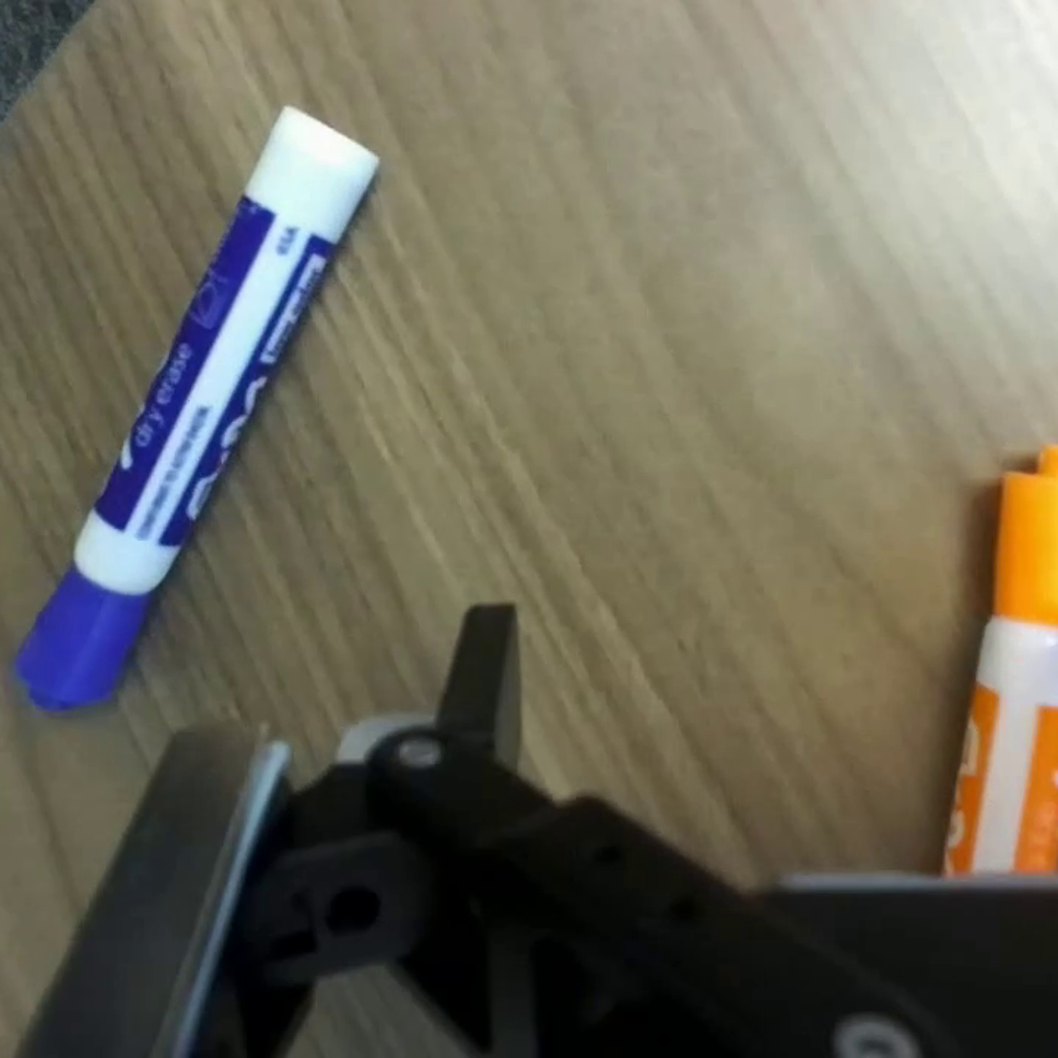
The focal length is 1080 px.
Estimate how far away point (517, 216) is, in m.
0.194
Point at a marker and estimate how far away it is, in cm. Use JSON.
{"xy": [312, 174], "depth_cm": 18.9}
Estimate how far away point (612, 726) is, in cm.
19.8
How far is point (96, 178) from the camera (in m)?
0.211
